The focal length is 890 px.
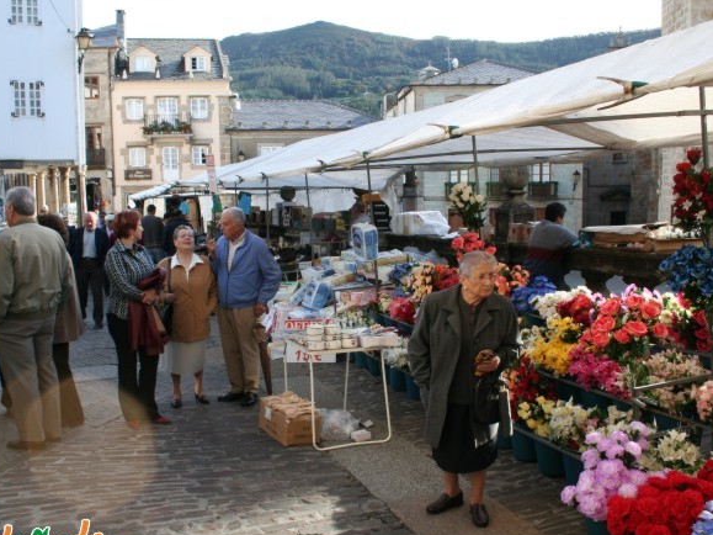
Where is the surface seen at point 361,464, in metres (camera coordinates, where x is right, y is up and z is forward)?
(0.04, -1.49, 6.73)

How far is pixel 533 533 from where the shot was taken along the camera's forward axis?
5250 mm

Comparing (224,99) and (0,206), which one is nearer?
(0,206)

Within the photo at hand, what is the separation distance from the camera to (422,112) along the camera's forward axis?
39.4 ft

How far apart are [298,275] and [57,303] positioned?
8746 millimetres

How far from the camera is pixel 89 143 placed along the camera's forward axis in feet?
196

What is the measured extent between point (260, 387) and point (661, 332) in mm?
5165

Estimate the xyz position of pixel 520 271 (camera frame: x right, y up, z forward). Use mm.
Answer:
(1454, -38, 7884)

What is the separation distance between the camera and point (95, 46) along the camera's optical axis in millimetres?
57766

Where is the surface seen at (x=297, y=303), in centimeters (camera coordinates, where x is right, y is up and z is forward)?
(-75, -46, 1123)

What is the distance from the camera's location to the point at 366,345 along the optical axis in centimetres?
738

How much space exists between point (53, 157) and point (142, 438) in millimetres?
27768

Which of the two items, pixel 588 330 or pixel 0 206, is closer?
pixel 588 330

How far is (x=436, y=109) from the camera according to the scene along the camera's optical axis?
11624 millimetres

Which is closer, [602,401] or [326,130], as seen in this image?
[602,401]

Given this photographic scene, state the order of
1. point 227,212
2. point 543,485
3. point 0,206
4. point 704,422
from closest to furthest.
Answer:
point 704,422 → point 543,485 → point 227,212 → point 0,206

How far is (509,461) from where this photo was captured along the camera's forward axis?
6712 millimetres

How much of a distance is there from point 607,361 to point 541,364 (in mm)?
710

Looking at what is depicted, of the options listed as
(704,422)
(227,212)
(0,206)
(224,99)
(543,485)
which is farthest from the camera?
(224,99)

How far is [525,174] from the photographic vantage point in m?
13.2

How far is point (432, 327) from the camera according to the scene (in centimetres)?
534

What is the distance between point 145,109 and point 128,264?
5493 cm

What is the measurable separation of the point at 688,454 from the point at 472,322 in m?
1.39
